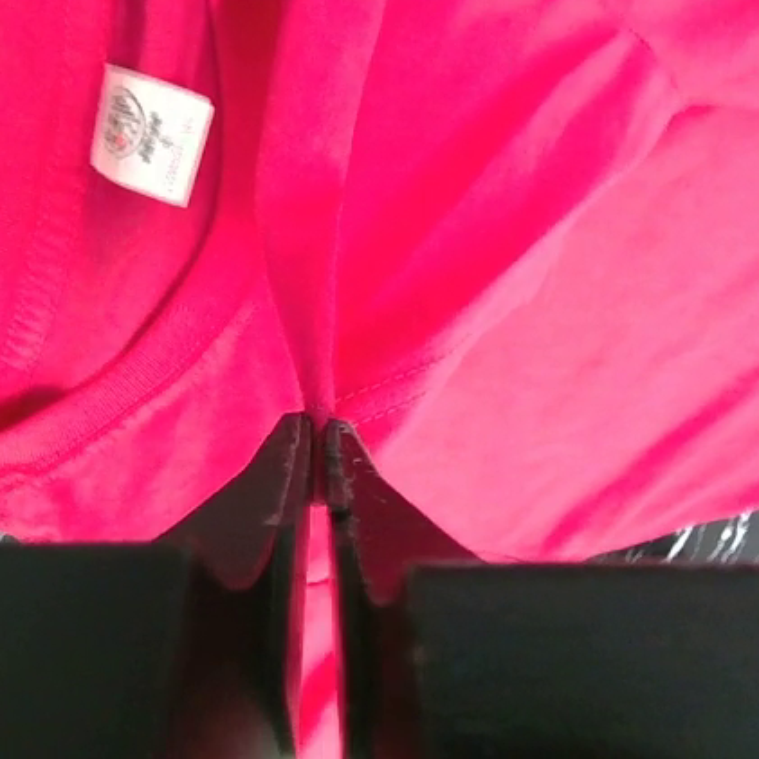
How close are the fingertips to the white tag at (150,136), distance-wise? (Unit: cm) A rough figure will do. About 8 centimetres
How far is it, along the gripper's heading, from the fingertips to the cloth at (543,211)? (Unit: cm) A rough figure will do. About 10 centimetres
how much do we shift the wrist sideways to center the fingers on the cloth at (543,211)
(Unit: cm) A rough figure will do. Right: 7 centimetres
